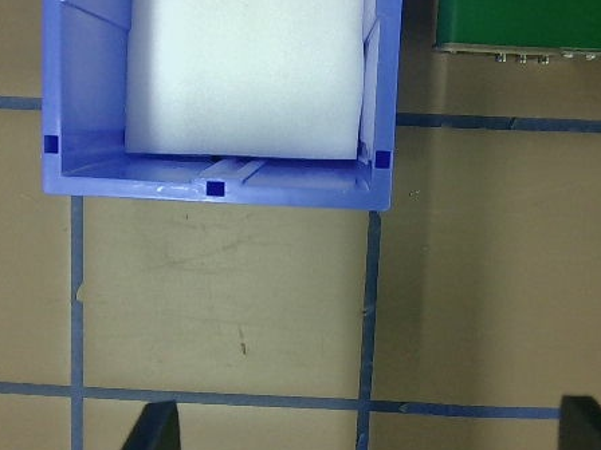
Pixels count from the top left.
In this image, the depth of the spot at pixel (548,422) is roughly 518 mm.
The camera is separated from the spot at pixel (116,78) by 429 mm.
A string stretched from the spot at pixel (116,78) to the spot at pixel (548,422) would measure 435 mm.
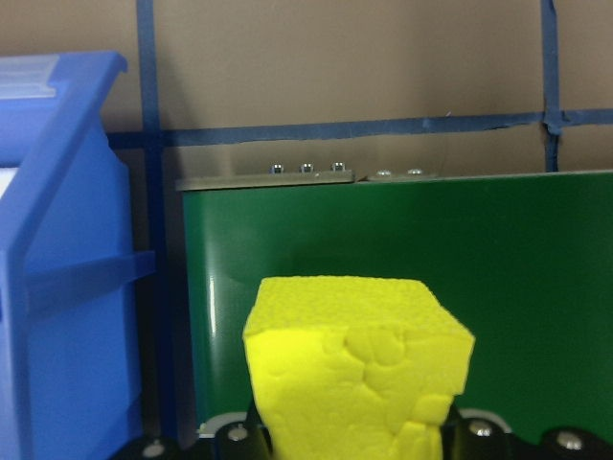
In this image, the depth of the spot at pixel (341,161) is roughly 267 mm.
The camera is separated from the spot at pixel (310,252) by 197 mm.
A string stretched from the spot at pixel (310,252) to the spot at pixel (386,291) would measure 67 mm.
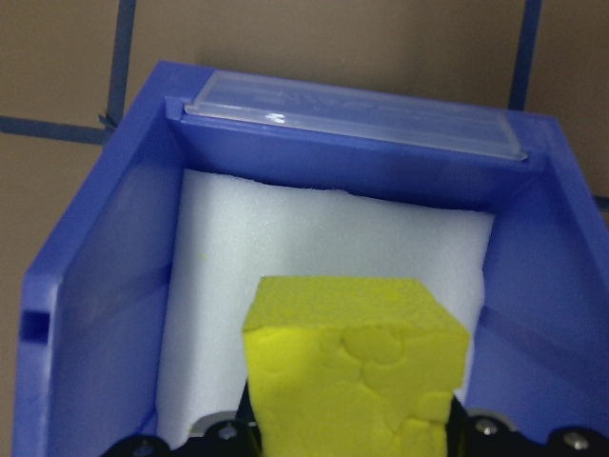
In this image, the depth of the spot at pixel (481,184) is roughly 223 mm.
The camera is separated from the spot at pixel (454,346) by 109 mm.
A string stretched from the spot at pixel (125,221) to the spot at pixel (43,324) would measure 53 mm.
